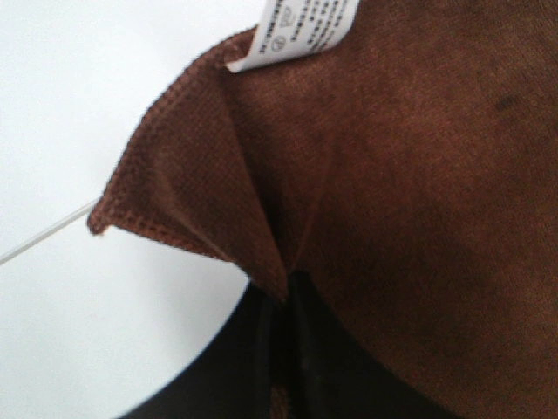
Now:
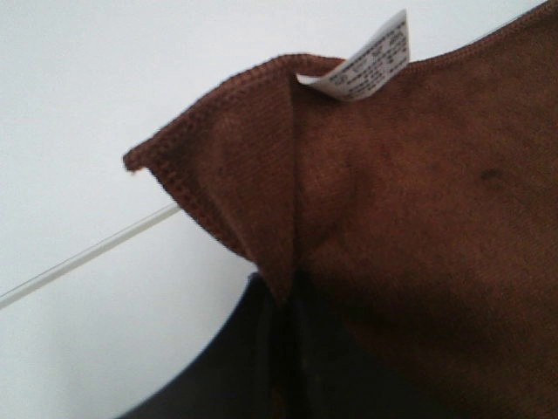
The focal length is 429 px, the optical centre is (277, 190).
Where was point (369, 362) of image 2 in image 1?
on the gripper
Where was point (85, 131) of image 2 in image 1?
[96, 83]
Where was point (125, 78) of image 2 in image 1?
[121, 37]
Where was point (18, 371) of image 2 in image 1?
[82, 254]
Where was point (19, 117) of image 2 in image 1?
[38, 69]
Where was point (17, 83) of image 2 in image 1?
[28, 37]
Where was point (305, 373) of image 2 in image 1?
on the gripper
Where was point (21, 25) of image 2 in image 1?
out of view
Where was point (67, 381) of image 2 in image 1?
[116, 259]
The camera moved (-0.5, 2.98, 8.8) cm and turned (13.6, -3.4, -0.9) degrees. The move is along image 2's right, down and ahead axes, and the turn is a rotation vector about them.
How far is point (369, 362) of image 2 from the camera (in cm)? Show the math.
Match in image 1: it moves with the camera, so can't triangulate
Depth by eye ≈ 7.5 cm
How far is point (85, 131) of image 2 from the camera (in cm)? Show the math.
Match in image 1: (96, 83)
Lens distortion: small
Corrected for the turn = (96, 83) rotated by (-13.6, 3.4, 0.9) degrees = (131, 186)
Shift in y = 186 - 131 = 55 px
Pixels from centre = 186 - 190 = -4 px
Depth = (focal length × move down - pixels from centre × move ahead) / shift = (429 × 2.98 - (-4) × 8.8) / 55 = (1278.42 - (-35.2)) / 55 = 1313.62 / 55 = 23.9 cm
